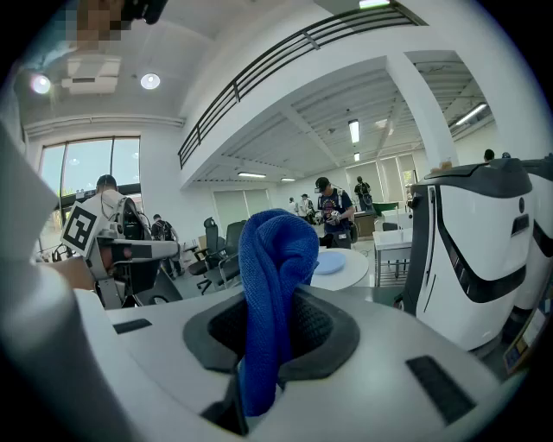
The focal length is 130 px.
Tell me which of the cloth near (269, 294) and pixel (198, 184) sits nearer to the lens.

the cloth near (269, 294)

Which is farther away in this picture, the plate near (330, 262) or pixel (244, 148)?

The farther one is pixel (244, 148).

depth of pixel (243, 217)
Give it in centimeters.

The depth is 578.3 centimeters.

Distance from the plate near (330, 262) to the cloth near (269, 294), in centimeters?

I get 76.2 centimeters.

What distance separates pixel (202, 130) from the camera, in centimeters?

Roughly 256.6 centimeters.

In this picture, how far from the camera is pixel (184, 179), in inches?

130.3 inches or so.

